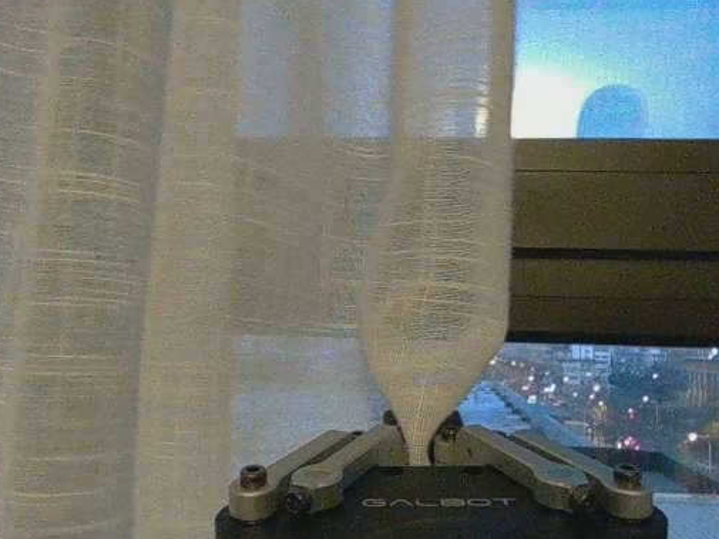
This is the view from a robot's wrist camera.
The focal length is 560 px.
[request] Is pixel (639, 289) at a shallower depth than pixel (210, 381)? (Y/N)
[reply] N
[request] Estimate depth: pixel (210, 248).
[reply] 245 mm
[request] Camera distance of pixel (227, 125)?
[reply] 252 mm
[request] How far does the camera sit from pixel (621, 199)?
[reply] 335 mm
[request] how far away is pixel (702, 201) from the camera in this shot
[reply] 332 mm
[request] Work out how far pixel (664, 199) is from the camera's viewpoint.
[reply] 334 mm
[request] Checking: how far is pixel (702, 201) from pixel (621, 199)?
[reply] 50 mm
